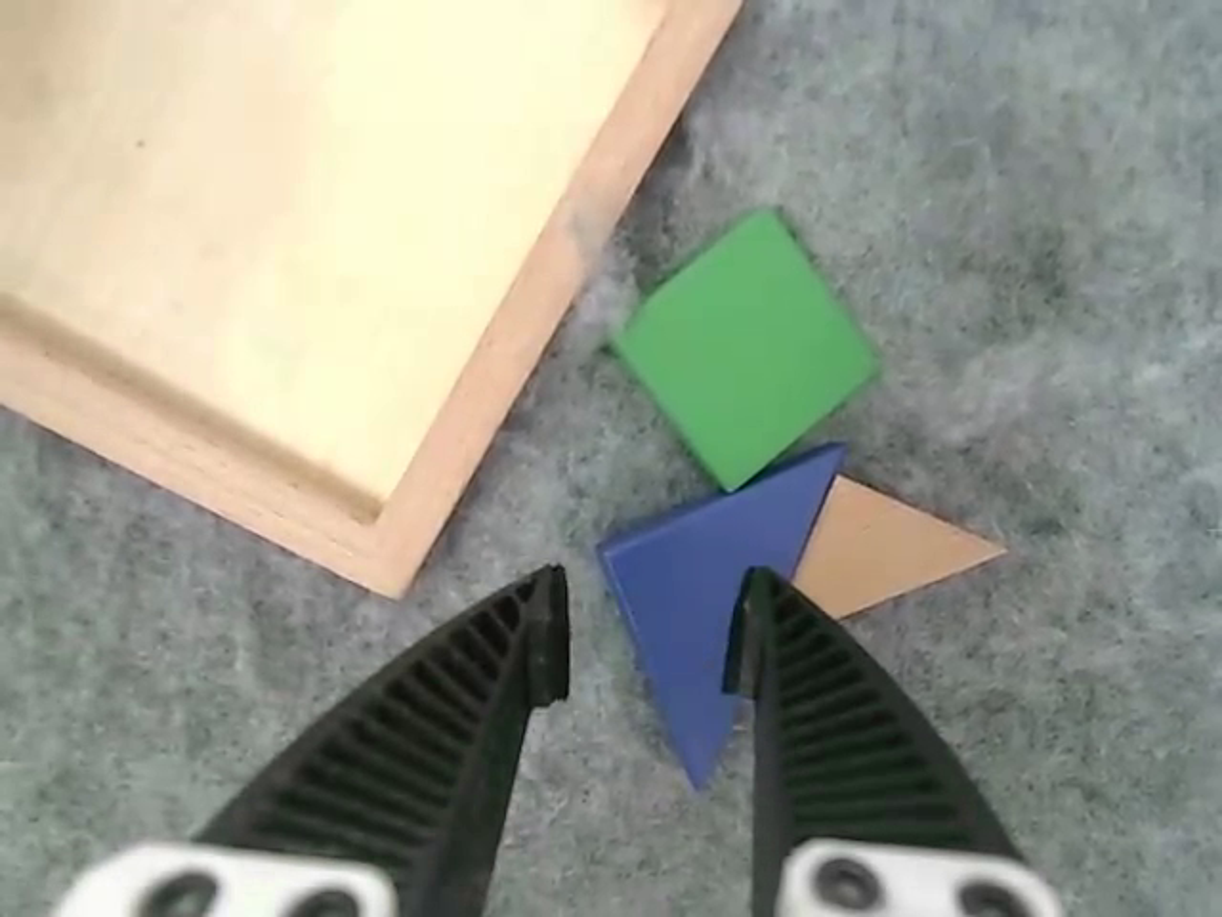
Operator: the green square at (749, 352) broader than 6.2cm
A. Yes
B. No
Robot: B.
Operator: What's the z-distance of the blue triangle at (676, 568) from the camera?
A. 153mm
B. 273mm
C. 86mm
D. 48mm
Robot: A.
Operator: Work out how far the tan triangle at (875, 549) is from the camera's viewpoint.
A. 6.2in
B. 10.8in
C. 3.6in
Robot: A.
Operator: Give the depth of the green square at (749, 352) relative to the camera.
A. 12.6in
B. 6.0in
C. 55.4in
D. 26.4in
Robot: B.
